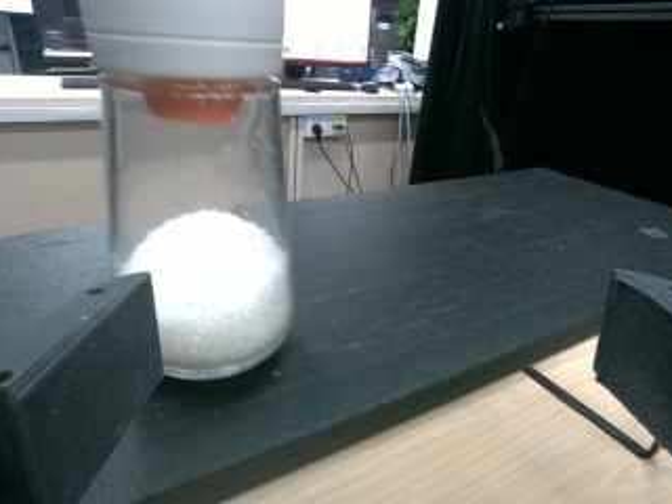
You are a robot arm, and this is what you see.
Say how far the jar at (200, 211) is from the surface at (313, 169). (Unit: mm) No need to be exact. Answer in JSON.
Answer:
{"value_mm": 1665}
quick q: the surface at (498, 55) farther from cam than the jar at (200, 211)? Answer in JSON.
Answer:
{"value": true}
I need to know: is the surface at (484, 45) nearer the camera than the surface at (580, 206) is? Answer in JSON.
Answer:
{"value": false}
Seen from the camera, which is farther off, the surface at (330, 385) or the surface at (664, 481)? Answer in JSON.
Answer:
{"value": "surface at (664, 481)"}
